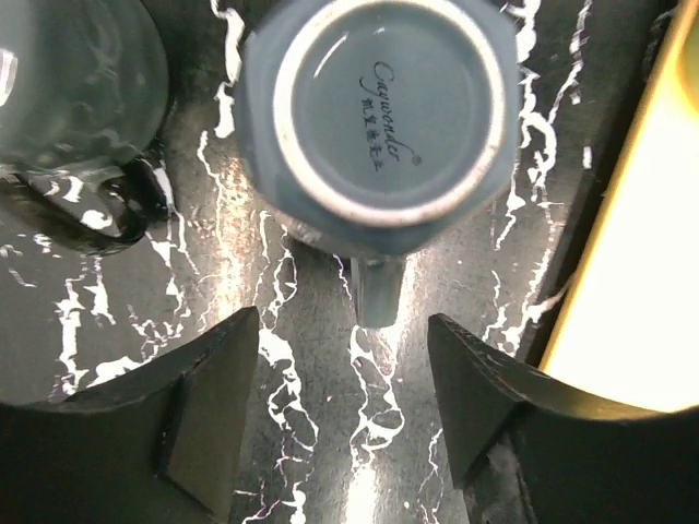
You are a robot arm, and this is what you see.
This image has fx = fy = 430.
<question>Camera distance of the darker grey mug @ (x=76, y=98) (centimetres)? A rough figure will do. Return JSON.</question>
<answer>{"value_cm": 13}</answer>
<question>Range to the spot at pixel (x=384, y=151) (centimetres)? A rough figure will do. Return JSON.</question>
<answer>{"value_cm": 9}</answer>
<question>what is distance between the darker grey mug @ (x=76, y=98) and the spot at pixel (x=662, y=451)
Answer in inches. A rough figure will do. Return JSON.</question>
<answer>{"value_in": 6}</answer>
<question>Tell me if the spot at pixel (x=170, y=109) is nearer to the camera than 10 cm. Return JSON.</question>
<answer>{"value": false}</answer>
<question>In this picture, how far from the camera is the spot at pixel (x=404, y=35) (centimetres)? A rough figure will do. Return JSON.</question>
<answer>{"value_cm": 8}</answer>
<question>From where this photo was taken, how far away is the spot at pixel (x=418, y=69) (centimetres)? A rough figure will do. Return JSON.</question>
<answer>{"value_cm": 8}</answer>
